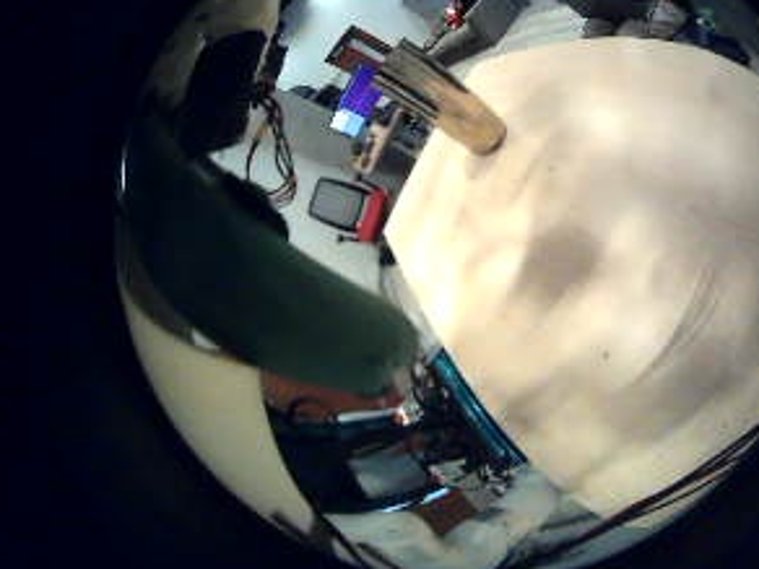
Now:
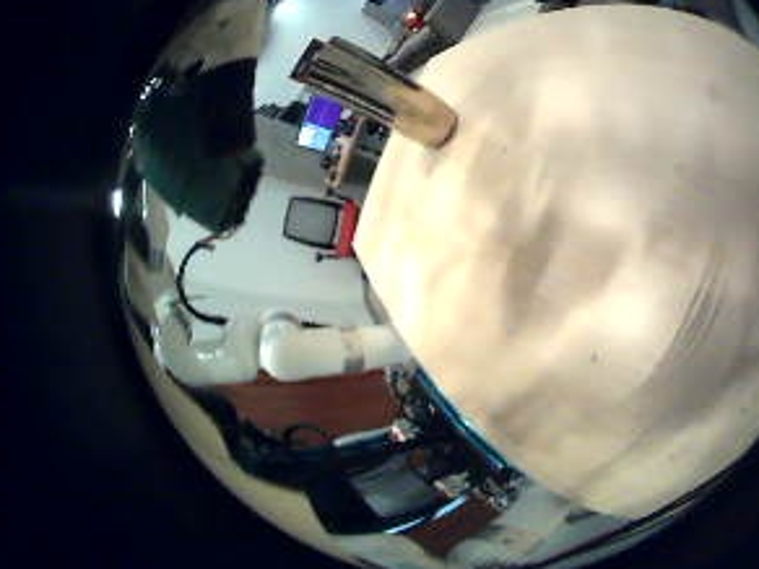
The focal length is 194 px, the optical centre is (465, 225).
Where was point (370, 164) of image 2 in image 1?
[401, 155]
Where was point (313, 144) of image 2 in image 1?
[345, 129]
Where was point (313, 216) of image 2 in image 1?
[339, 199]
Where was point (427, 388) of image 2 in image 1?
[444, 373]
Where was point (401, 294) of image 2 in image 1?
[431, 283]
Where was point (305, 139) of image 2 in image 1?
[338, 123]
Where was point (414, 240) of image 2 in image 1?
[450, 236]
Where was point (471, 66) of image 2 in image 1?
[518, 78]
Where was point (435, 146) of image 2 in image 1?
[481, 153]
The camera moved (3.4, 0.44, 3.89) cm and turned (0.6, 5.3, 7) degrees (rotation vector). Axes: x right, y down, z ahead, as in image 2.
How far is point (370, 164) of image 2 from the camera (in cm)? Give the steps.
Same point in image 1: (401, 155)
Lens distortion: too large to triangulate
Depth by eye ≈ 228.5 cm
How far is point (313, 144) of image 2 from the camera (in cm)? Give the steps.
Same point in image 1: (345, 129)
Lens distortion: too large to triangulate
Depth by eye ≈ 156.4 cm
